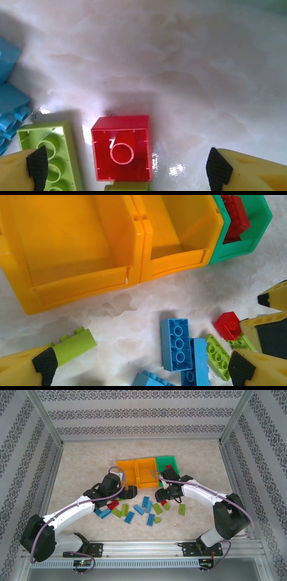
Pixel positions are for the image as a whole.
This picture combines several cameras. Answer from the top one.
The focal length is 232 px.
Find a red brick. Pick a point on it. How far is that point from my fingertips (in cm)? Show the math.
Where the fingertips would meet: pixel (126, 160), depth ≈ 9.3 cm
Red brick: pixel (120, 148), depth ≈ 13.1 cm
Ahead = object depth - fingertip depth = 13.1 - 9.3 = 3.8 cm
Right of the fingertips ≈ -0.3 cm
Down from the fingertips ≈ 0.8 cm
Straight-line distance = sqrt(ahead^2 + right^2 + down^2) = sqrt(3.8^2 + (-0.3)^2 + 0.8^2) = 3.9 cm
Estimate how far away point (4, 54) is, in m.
0.131
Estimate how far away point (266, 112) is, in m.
0.135
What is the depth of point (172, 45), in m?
0.137
